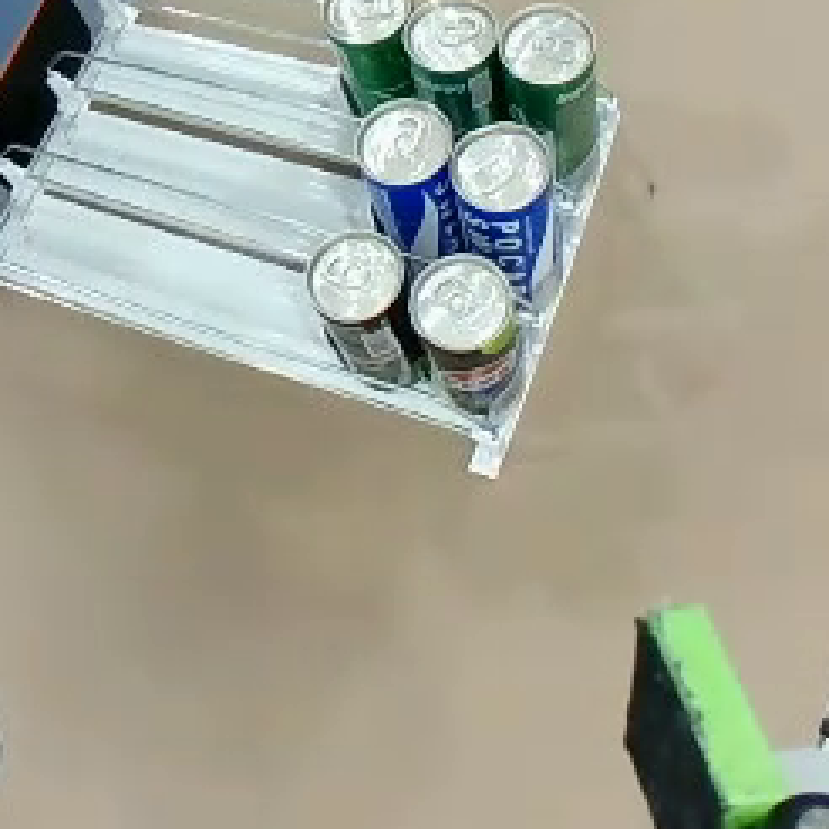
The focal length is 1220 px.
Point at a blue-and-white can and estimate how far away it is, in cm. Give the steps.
Pixel: (500, 166)
Edge pixels: (462, 218), (550, 211)
Size in pixels = √((550 - 462)² + (218 - 211)²) = 88 px
Physical size ≈ 4.6 cm
Depth = focal length · physical size / size in pixels = 1220 · 4.6 / 88 = 63.8 cm
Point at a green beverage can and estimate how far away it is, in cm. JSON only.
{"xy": [456, 32], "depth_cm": 64.4}
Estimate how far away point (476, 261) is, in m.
0.603
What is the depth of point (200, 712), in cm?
66.0
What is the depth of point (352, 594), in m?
0.672
